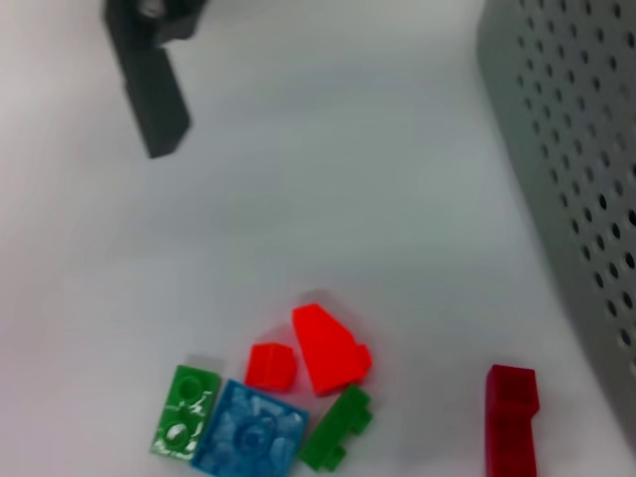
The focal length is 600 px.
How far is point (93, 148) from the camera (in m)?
0.259
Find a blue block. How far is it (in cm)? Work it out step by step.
Position in the image: (248, 433)
Opposite edges: (210, 422), (293, 458)
Span in the image = sqrt((293 - 210)^2 + (458 - 422)^2) = 90 px
Real span: about 3.2 cm
Distance from the camera = focal length * real span / span in the image = 600 * 3.2 / 90 = 21.3 cm
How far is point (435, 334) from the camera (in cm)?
23.6
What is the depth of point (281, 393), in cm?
22.7
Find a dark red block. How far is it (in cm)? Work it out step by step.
Position in the image: (512, 418)
Opposite edges: (485, 420), (531, 420)
Span in the image = 531 - 485 = 46 px
Real span: about 1.6 cm
Distance from the camera = focal length * real span / span in the image = 600 * 1.6 / 46 = 20.9 cm
